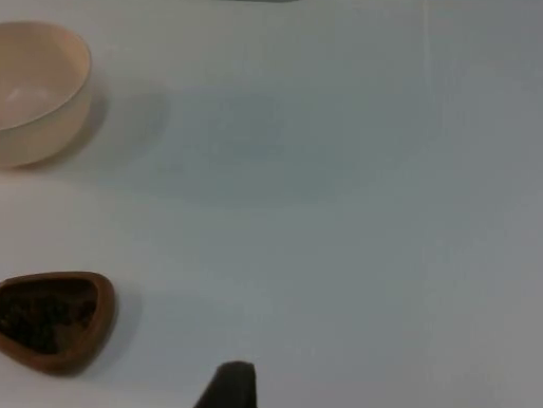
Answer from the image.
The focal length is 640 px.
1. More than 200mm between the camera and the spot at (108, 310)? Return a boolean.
True
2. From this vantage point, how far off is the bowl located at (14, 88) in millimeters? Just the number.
601
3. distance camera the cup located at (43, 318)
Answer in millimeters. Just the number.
446
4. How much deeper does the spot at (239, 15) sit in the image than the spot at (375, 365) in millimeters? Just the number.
291
